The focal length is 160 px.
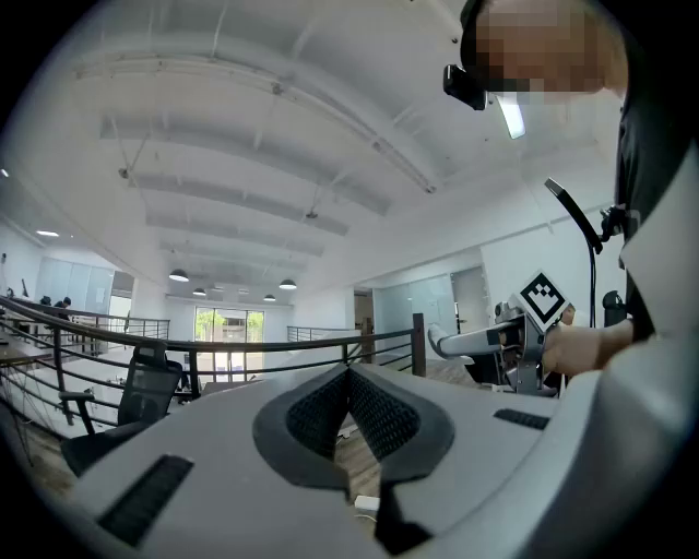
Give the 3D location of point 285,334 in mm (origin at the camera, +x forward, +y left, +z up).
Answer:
(6283, 2531, -2182)

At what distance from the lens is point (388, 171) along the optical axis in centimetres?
252.0

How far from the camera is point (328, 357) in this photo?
305.7cm

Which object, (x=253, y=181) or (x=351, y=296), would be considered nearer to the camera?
(x=253, y=181)

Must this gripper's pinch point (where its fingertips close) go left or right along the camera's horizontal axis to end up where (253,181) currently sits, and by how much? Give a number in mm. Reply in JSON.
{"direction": "left", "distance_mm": 1800}

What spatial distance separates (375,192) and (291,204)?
1.839m

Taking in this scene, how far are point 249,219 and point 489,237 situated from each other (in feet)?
16.314

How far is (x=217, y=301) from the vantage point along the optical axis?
17.331 feet

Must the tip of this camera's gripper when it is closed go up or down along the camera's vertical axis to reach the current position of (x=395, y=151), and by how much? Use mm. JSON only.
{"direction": "up", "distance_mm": 1815}

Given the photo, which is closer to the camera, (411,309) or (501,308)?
(501,308)

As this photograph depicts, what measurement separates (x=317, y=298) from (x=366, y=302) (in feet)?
5.628

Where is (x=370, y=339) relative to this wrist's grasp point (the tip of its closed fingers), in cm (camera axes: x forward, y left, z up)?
(182.3, -26.2, -65.4)

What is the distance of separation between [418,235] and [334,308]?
3172 mm

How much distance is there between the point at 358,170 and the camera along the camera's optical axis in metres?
2.530

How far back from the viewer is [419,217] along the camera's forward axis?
113.63 inches

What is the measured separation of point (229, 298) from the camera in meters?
5.538

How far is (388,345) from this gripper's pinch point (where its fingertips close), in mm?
5517

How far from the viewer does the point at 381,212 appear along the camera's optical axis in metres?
3.416

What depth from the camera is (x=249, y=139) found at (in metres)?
1.766

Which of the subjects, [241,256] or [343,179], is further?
[241,256]

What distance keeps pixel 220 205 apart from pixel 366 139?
3.408 meters

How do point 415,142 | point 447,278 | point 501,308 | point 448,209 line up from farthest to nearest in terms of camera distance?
point 447,278 > point 448,209 > point 415,142 > point 501,308

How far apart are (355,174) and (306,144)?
0.959m

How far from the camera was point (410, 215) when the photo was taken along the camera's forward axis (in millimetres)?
3052

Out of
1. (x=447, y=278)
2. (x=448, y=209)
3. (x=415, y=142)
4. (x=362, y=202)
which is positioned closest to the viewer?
(x=415, y=142)

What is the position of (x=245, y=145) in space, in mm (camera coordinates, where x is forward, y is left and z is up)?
(1823, 1535, 2014)

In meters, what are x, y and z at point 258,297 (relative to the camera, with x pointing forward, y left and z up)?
(6.112, 3.581, -0.672)
